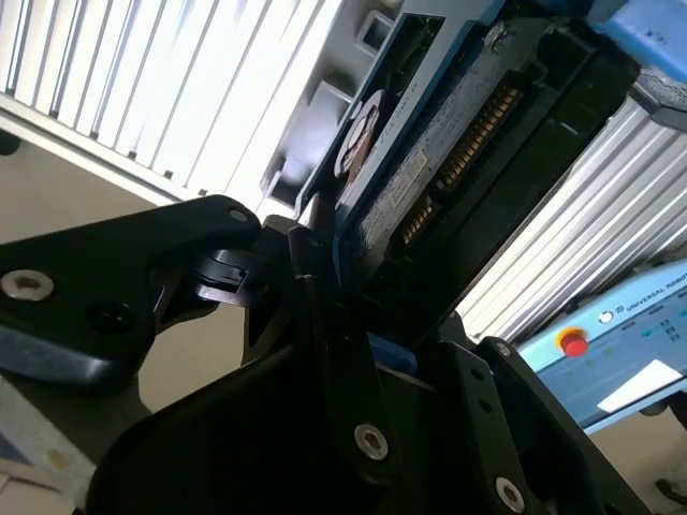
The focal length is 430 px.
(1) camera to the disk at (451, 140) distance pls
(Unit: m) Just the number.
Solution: 0.101
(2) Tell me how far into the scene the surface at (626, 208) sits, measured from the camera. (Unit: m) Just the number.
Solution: 0.475
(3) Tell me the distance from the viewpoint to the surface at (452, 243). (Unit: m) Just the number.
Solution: 0.102
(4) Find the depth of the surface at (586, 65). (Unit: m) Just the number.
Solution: 0.083
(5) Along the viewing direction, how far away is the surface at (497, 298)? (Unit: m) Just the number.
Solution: 0.542
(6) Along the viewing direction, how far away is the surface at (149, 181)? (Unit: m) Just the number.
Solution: 0.465
